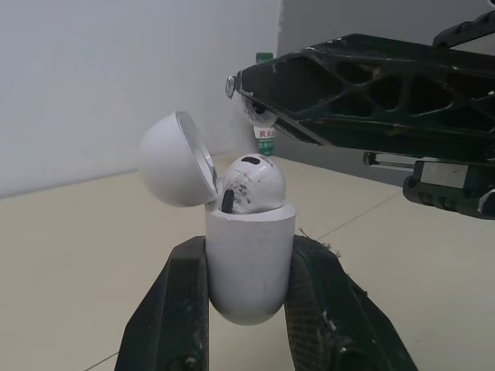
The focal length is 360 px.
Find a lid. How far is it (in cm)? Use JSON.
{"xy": [176, 165], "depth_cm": 7.2}
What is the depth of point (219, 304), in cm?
8.3
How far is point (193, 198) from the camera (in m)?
0.077
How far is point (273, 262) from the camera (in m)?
0.078
